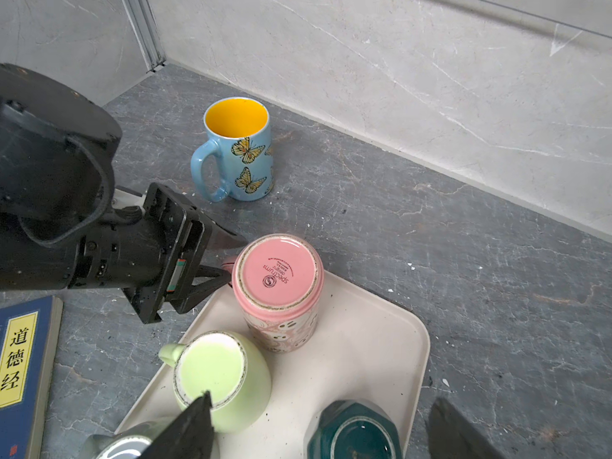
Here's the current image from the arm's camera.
Input: What lateral offset do the fingertips have to make up to be aligned with the pink mug located at x=278, y=281, in millimetres? Answer in JSON. Positive means right.
Output: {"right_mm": -44}
Input: What lateral offset do the fingertips have to make up to be aligned with the upside-down teal mug located at x=355, y=454, in millimetres? Answer in JSON. Positive means right.
Output: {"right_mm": 21}
Input: tell me up or down in the wrist image to point at the upside-down teal mug located at x=355, y=454
Answer in JSON.
Output: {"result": "down"}
Input: Along the approach direction, how far is the pink mug located at x=278, y=281 past the fingertips, in millimetres? Answer in JSON.
Output: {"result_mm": 151}
